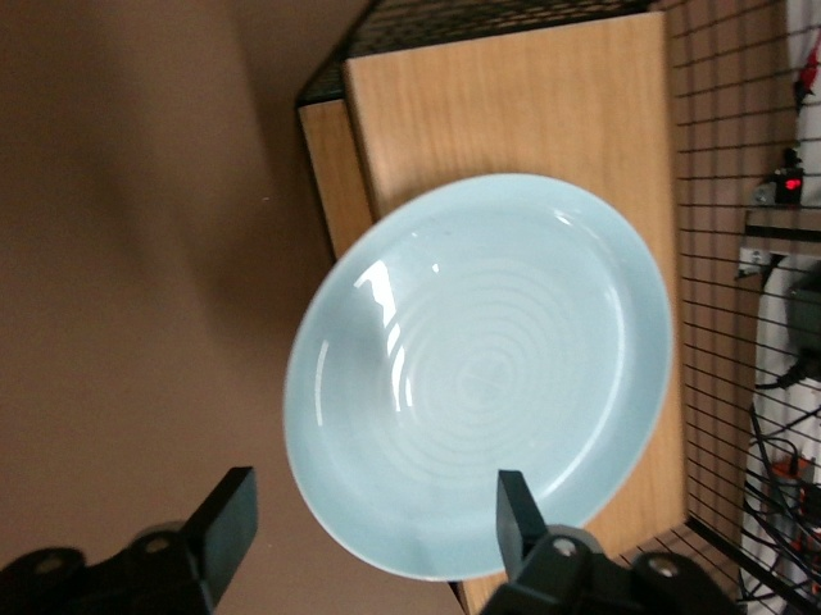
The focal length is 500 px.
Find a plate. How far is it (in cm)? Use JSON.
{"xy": [488, 372], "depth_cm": 22.5}
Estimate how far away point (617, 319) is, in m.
0.235
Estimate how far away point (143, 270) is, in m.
0.320
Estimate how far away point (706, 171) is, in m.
0.463
